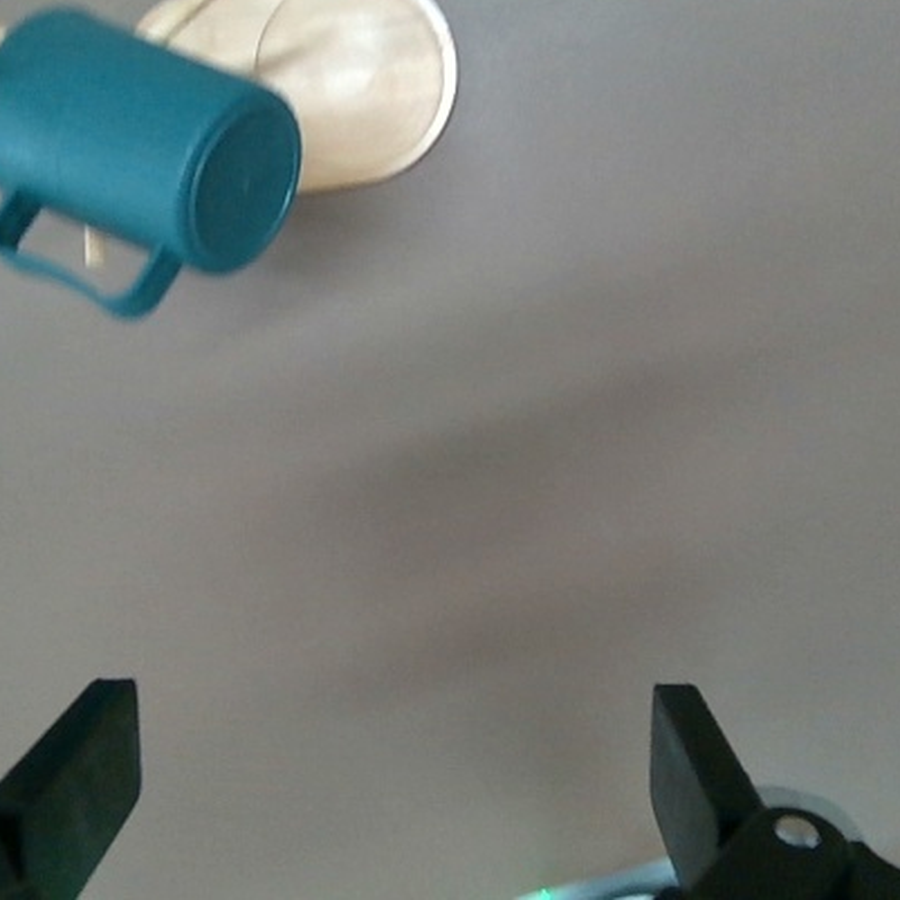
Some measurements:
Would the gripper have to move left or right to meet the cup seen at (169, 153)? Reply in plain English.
To reach the cup seen at (169, 153), the hand has to go left.

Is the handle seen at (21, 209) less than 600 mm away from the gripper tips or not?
yes

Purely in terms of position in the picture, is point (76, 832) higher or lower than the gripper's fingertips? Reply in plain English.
Point (76, 832) is lower in the picture.

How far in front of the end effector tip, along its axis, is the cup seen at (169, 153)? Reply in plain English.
For the fingertips to be even with the cup seen at (169, 153), the arm must advance 0.165 m.

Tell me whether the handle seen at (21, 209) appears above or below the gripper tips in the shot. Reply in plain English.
The handle seen at (21, 209) appears above the gripper tips in the shot.

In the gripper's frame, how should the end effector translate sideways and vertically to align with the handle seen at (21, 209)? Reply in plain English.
Aligning the claw with the handle seen at (21, 209) in the end effector's frame takes 0.167 m left and 0.111 m up.

